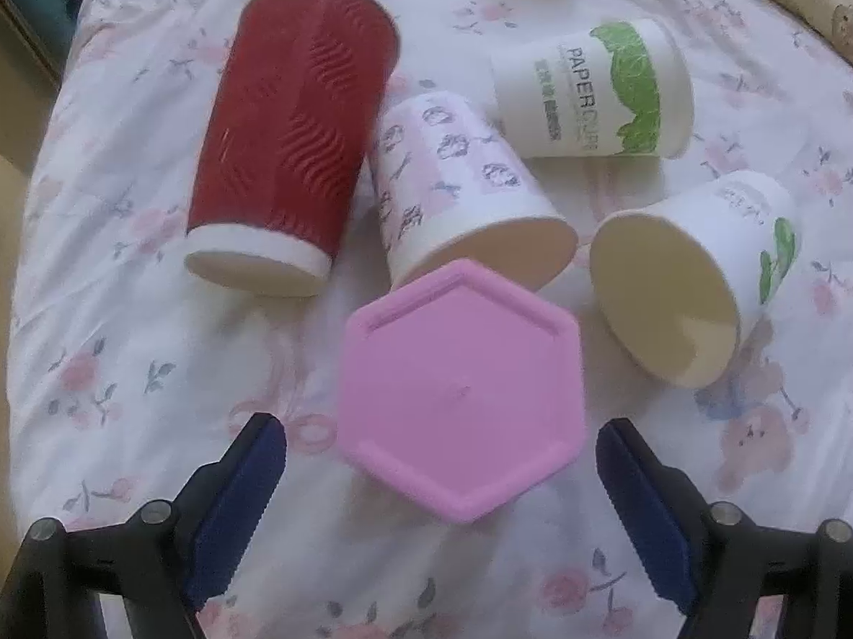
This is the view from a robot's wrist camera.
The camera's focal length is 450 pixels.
Query: If a depth map placed the tree-print cup at pixel (687, 271) at the distance where the pink hexagonal cup at pixel (463, 394) really is, would the mapped distance for the tree-print cup at pixel (687, 271) be too high or too low?
Result: Too low
Query: If the pink hexagonal cup at pixel (463, 394) is handed over to where the tree-print cup at pixel (687, 271) sits, which way does it travel in the image, left or right?
Result: Right
Query: If you cut out the pink hexagonal cup at pixel (463, 394) and the tree-print cup at pixel (687, 271) and pasted them in a row keeping their left-to-right order, which would be leftmost, the tree-print cup at pixel (687, 271) or the pink hexagonal cup at pixel (463, 394)?
Result: The pink hexagonal cup
Query: Assuming the pink hexagonal cup at pixel (463, 394) and the tree-print cup at pixel (687, 271) were identical in real size, which would cover more pixels, the pink hexagonal cup at pixel (463, 394) or the tree-print cup at pixel (687, 271)?
Result: The pink hexagonal cup
